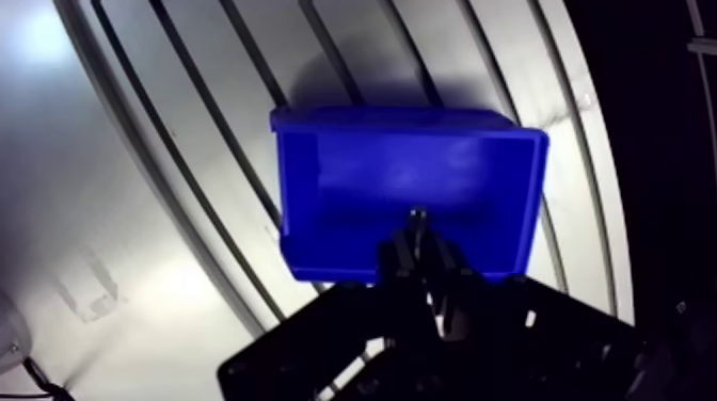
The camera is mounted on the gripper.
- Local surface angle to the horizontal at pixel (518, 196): 86°
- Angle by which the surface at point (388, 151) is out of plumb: 87°
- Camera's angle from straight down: 20°
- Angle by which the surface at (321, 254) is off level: 82°
